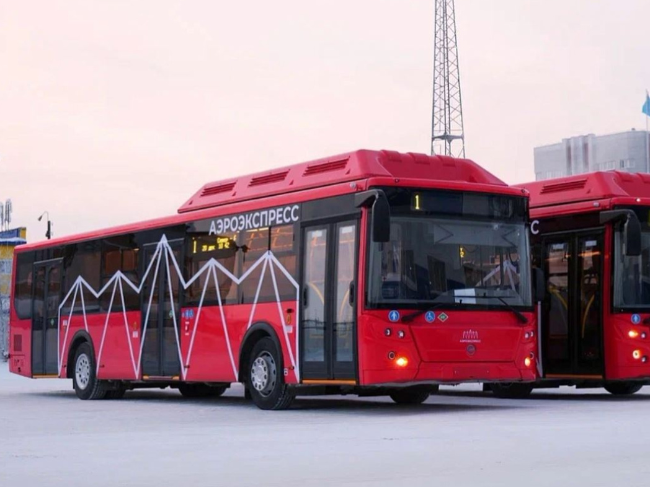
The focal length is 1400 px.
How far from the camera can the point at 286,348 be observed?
19.2 m

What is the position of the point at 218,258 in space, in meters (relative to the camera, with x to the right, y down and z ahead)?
(-1.64, 0.23, 21.40)

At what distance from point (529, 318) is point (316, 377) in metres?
3.00

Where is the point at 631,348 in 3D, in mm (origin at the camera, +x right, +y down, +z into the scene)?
(4566, 1568, 20822)

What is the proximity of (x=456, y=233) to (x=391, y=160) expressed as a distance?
54.7 inches

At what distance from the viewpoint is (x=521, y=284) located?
62.2 ft

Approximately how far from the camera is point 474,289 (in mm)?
18522

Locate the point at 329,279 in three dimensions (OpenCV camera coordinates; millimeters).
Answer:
(54, 474, 18561)

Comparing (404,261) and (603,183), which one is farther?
(603,183)

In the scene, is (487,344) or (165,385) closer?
(487,344)

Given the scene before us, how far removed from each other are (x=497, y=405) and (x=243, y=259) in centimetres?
432

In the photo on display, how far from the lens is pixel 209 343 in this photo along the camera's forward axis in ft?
70.0

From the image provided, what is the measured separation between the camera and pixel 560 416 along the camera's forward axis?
1706 centimetres

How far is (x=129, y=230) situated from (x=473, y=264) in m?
8.02

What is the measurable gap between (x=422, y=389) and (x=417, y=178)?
3767 millimetres

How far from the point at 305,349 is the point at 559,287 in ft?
17.0

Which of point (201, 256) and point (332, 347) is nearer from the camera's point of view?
point (332, 347)

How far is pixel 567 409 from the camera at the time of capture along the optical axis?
1854 cm

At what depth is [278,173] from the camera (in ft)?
68.2

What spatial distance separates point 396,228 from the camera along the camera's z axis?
18.0 meters

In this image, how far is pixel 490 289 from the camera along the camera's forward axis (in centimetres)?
1866
